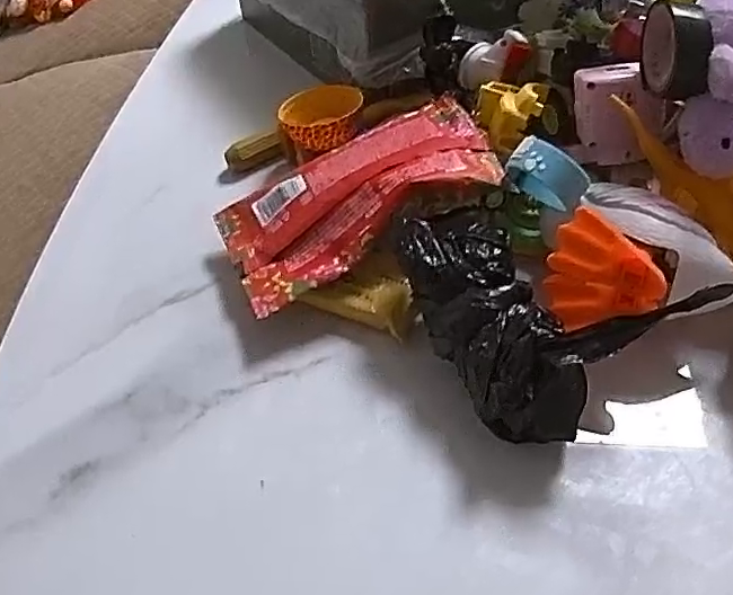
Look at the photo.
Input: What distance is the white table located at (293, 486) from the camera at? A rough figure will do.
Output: Roughly 0.28 m
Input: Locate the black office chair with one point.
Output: I can't find the black office chair in this picture.
